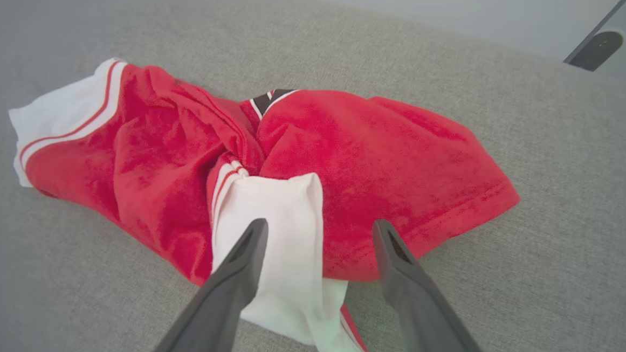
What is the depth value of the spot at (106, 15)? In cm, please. 30.9
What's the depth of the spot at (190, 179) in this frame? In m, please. 0.153
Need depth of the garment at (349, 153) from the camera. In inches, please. 6.0
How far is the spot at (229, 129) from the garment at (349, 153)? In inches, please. 2.8
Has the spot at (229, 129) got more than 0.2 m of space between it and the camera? no
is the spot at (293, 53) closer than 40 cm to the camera yes
